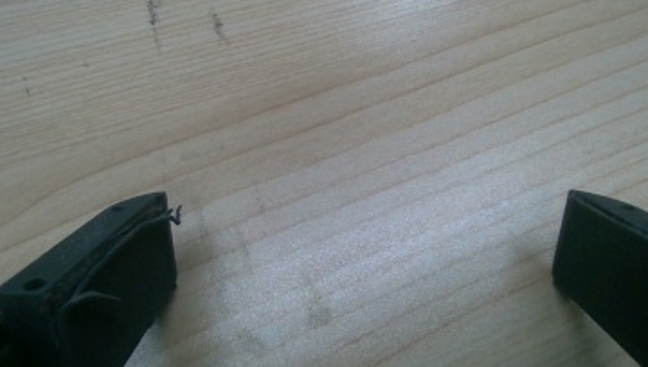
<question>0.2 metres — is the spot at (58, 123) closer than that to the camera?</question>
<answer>yes</answer>
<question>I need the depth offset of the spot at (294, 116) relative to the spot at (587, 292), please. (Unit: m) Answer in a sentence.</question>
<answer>Relative to the spot at (587, 292), the spot at (294, 116) is further back by 0.041 metres.</answer>
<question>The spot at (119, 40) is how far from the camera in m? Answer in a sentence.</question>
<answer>The distance from the camera to the spot at (119, 40) is 0.134 metres.</answer>
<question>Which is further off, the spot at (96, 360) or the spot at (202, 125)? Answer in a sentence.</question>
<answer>Between the spot at (96, 360) and the spot at (202, 125), the object deeper in the scene is the spot at (202, 125).</answer>
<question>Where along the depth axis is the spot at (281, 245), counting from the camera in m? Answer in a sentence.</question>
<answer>The spot at (281, 245) has a depth from the camera of 0.103 metres.</answer>
